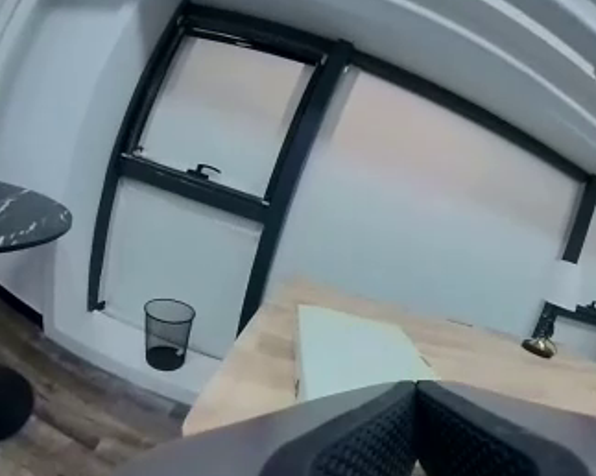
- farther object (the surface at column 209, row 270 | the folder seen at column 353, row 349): the surface at column 209, row 270
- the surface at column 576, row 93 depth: 0.75 m
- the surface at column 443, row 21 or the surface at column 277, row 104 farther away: the surface at column 277, row 104
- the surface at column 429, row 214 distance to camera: 1.23 m
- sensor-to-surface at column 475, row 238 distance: 1.20 m
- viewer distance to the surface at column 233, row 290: 1.39 m
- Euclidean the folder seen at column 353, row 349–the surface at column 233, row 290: 1.03 m
